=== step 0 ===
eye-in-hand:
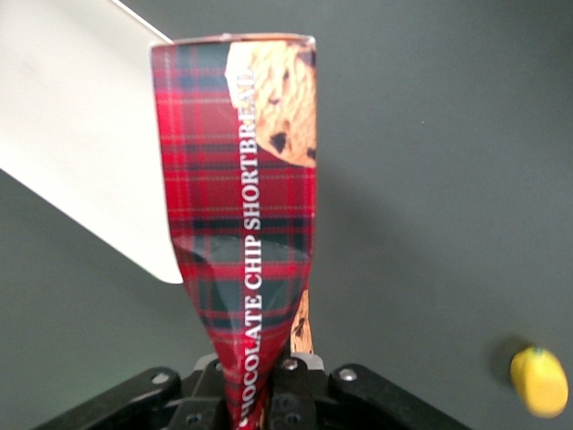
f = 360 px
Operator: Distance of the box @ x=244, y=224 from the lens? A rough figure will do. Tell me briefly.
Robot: About 9 cm from the camera.
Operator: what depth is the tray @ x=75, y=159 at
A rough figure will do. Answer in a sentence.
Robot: I'd estimate 42 cm.
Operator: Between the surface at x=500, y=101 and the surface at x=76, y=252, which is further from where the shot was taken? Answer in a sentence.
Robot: That's the surface at x=76, y=252.
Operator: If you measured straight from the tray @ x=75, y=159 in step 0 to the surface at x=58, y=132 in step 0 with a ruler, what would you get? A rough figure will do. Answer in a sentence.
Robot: I get 3 cm.
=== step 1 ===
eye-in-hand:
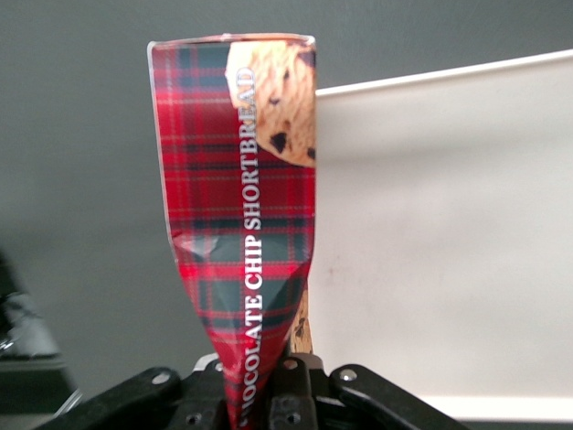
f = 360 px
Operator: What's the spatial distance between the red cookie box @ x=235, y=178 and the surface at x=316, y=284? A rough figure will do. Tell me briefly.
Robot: ~21 cm
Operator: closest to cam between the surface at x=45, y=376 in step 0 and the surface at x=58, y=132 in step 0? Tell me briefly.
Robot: Should be the surface at x=58, y=132 in step 0.
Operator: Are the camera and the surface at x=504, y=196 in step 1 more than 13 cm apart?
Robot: yes
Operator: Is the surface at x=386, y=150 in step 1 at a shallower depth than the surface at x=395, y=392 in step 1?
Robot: no
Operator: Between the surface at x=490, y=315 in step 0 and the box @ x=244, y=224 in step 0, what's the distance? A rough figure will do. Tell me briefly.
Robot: Straight line: 43 cm.
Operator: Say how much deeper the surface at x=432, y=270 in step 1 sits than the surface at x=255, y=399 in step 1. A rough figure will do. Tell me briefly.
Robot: About 17 cm.
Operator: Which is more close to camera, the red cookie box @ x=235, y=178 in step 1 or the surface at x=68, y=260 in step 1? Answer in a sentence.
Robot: The red cookie box @ x=235, y=178 in step 1 is the nearer one.
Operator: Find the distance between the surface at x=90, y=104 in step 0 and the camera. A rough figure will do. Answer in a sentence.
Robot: I'd estimate 40 cm.
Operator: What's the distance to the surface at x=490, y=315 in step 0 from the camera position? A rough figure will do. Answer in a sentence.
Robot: I'd estimate 41 cm.
